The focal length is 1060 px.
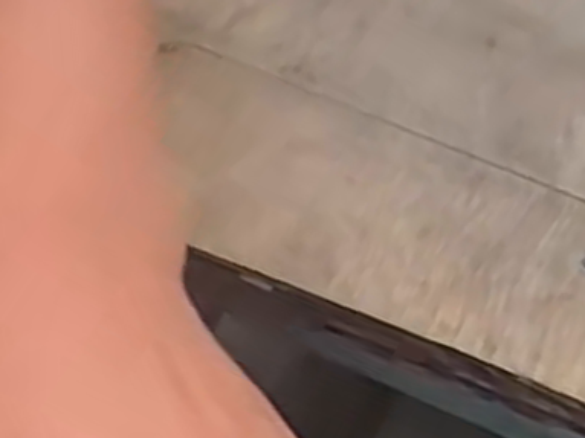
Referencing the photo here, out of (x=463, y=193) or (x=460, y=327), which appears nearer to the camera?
(x=460, y=327)

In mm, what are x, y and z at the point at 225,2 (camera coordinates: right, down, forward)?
(-18, -57, 281)

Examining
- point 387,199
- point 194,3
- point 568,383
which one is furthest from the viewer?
point 194,3

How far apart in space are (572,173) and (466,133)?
27mm

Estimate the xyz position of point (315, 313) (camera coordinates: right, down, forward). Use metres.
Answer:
(0.005, 0.021, 0.235)

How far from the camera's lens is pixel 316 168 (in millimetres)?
249

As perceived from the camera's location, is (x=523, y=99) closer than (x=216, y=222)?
No

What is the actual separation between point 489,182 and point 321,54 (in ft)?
0.181

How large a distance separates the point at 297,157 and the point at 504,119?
53mm

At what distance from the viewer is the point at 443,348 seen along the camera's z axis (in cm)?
22.5

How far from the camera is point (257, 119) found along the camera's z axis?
0.256m

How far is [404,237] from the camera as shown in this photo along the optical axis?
0.240 meters

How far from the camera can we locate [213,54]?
267 millimetres

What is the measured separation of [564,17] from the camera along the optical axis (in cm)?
28.6

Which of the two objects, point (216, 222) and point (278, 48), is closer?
point (216, 222)

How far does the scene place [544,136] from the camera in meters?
0.258

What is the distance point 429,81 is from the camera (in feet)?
0.875

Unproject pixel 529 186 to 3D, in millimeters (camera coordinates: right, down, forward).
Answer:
(56, -8, 251)

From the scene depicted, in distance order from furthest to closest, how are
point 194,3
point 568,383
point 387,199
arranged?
point 194,3 → point 387,199 → point 568,383

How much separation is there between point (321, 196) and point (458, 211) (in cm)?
3.2

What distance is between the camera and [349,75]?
26.6cm

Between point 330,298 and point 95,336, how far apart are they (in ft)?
0.270

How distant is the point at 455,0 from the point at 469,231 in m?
0.075
